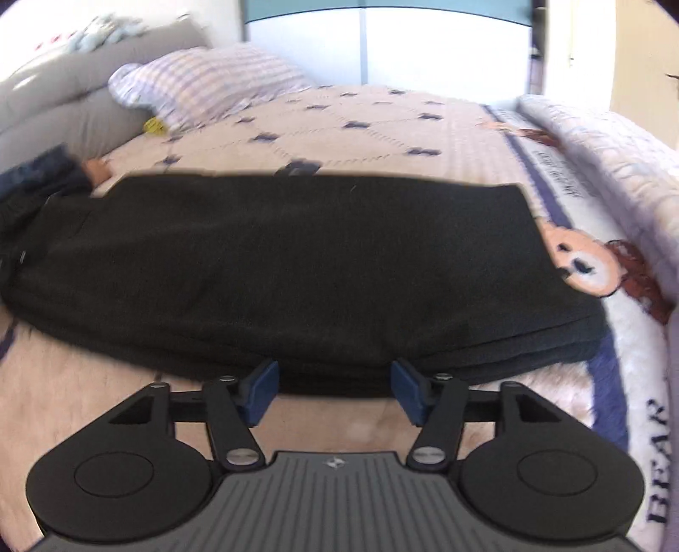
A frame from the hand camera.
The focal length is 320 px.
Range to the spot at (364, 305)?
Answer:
169mm
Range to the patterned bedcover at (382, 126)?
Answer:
601mm
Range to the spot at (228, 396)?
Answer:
82mm
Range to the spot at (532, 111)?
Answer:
685mm
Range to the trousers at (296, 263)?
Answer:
213mm
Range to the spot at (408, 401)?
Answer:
98mm
